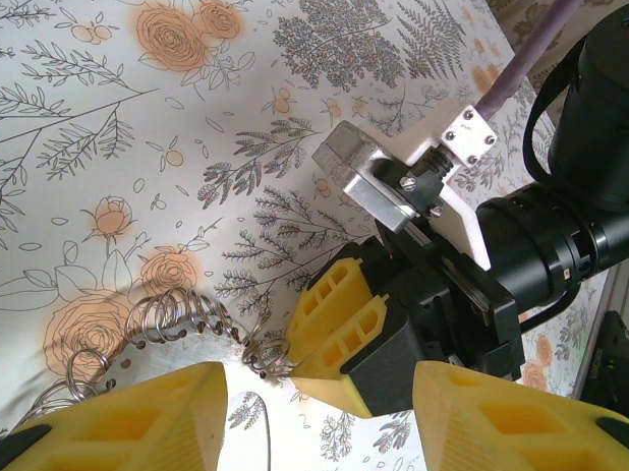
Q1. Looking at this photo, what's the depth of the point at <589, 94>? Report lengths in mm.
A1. About 143 millimetres.

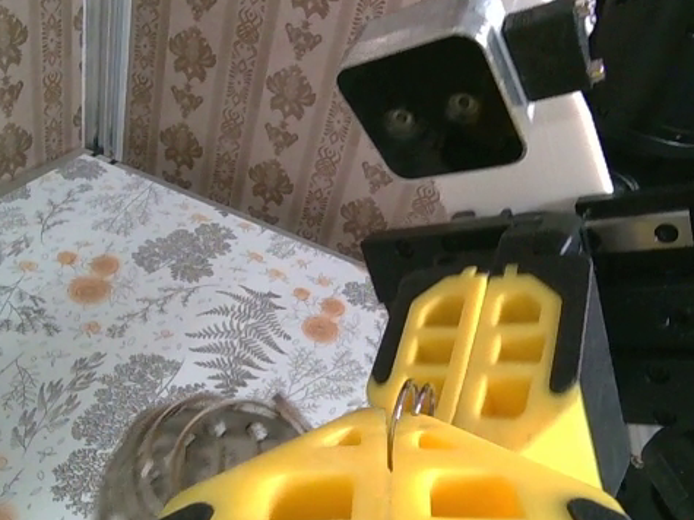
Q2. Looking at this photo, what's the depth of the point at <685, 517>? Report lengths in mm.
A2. About 424 millimetres.

